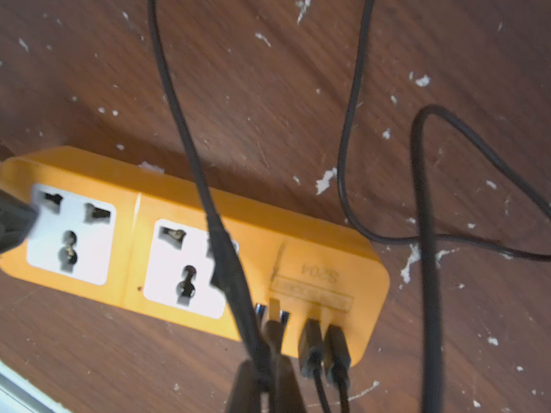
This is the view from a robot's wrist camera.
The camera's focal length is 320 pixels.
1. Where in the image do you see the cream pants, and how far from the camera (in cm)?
This photo doesn't show any cream pants.
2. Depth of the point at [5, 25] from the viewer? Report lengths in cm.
I'd estimate 12.8 cm.
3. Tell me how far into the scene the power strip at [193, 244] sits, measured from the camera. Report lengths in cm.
That's 12.2 cm.
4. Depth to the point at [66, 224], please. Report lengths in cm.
That's 11.9 cm.
